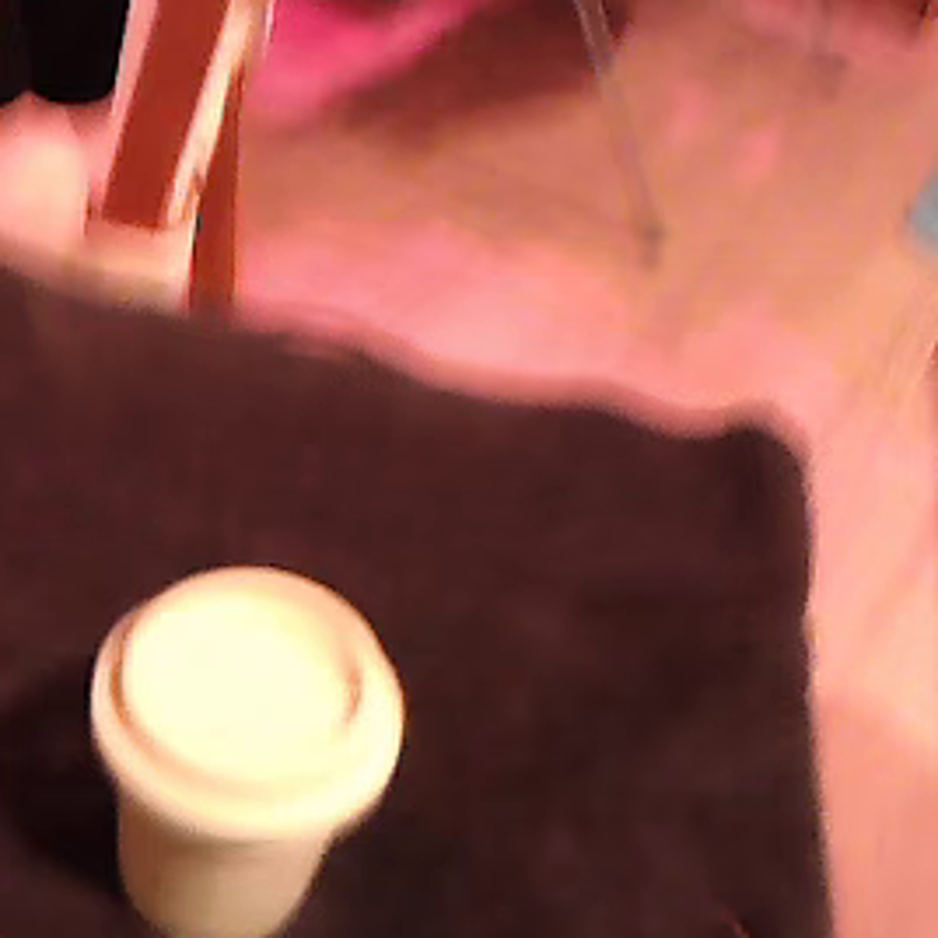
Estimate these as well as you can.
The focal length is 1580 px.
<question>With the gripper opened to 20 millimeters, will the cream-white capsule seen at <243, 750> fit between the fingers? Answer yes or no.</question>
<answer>No.</answer>
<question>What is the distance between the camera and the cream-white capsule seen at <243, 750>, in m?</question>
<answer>0.174</answer>
